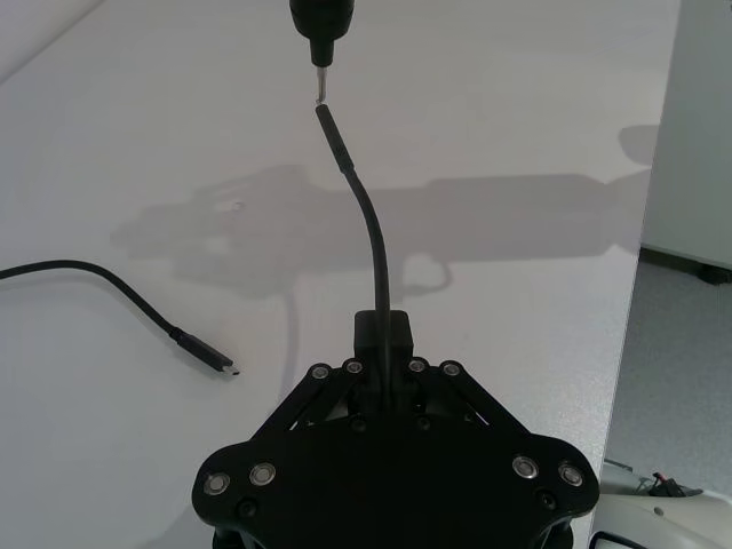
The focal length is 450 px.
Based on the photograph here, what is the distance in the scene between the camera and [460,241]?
283 mm

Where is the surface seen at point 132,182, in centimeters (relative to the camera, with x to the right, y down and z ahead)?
(-15.1, -6.1, 29.0)

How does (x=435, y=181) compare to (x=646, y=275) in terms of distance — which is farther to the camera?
(x=646, y=275)

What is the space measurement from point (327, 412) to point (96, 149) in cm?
27.7

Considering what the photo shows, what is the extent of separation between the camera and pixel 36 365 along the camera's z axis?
225 millimetres

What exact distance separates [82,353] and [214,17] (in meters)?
0.360

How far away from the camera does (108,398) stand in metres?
0.216

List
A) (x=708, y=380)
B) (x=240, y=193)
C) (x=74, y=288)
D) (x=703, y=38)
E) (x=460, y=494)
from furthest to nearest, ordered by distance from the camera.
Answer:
(x=708, y=380)
(x=703, y=38)
(x=240, y=193)
(x=74, y=288)
(x=460, y=494)

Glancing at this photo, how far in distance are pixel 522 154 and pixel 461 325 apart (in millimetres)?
157

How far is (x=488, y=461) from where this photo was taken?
0.104 m

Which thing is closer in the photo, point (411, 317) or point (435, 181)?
point (411, 317)

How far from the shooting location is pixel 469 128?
0.350 metres

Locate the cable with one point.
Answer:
[372, 230]

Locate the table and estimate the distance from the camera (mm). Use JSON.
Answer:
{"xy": [514, 114], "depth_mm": 360}

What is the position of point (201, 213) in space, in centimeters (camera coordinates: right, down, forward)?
(-10.1, -3.9, 28.0)

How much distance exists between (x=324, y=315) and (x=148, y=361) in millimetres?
92

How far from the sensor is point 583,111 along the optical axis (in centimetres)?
36.1

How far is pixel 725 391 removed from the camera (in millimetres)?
1200

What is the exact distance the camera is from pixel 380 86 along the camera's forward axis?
0.380m

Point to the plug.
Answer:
(332,128)
